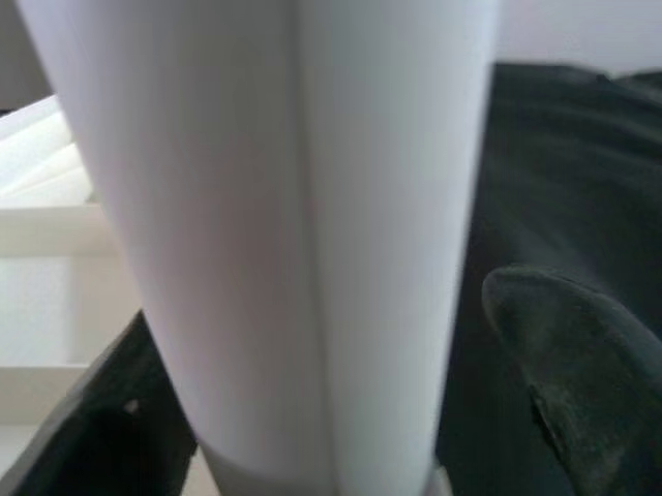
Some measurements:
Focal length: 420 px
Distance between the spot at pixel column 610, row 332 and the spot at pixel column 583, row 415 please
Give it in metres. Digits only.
0.014

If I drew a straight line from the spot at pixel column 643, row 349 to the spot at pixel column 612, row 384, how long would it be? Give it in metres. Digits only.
0.007

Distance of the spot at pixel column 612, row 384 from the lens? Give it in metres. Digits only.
0.063

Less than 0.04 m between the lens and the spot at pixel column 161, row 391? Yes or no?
No

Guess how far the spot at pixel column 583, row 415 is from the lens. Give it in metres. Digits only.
0.067

